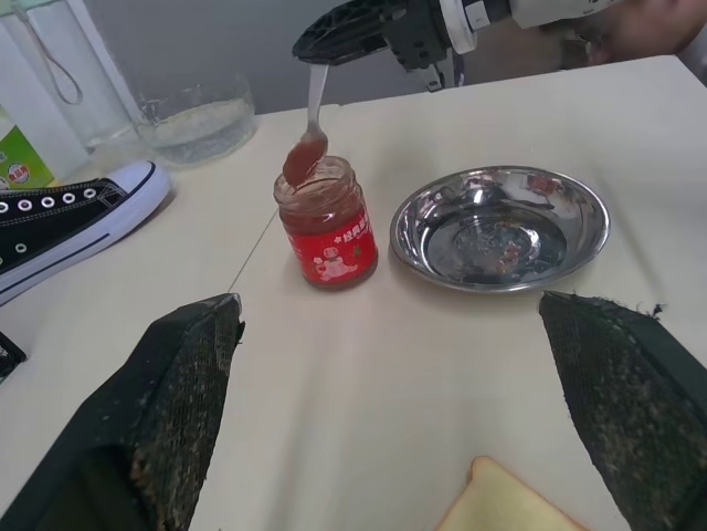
What depth would a depth sensor at the camera report for the spot at pixel (25, 160) in centimetres? Digits only.
49.0
Estimate how far from the lens the small silver metal spoon near (309, 123) is. Use centimetres. Digits only.
29.2
Which is the far one, the spot at pixel (424, 75) or the spot at pixel (307, 468)?
spot at pixel (424, 75)
